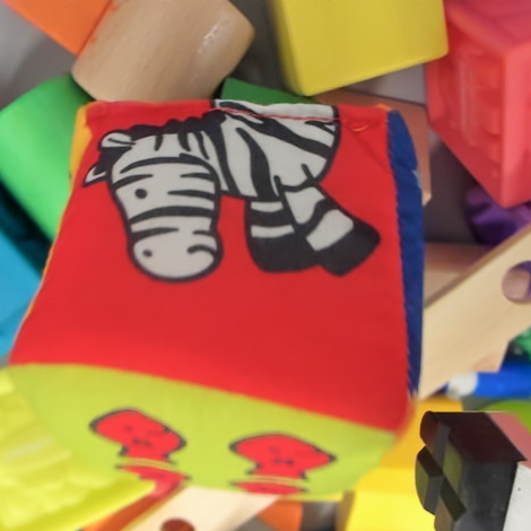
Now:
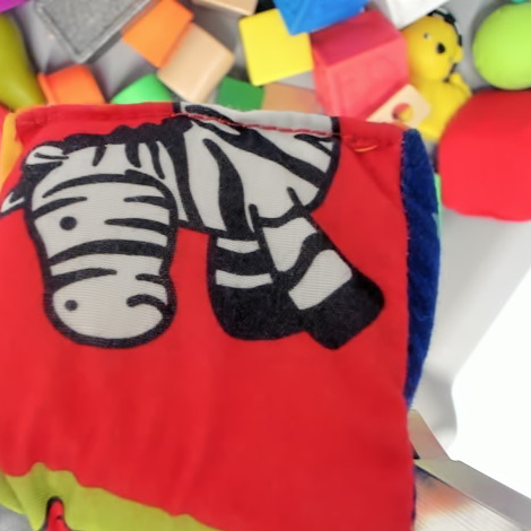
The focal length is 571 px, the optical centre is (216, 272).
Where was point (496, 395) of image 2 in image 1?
out of view
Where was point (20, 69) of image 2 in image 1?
out of view
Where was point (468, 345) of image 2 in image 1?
out of view
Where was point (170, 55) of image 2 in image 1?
[98, 26]
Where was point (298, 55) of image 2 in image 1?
[416, 22]
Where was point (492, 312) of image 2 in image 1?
out of view
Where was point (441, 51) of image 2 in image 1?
out of view
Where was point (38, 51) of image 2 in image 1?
out of view
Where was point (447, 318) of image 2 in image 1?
out of view
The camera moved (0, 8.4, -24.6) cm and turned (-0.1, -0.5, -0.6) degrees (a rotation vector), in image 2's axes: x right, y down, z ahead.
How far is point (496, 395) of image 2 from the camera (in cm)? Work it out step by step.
In image 1: out of view, so can't triangulate
Depth by eye ~ 53.9 cm
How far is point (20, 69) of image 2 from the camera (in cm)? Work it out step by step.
In image 1: out of view, so can't triangulate
Depth by eye ~ 41.6 cm
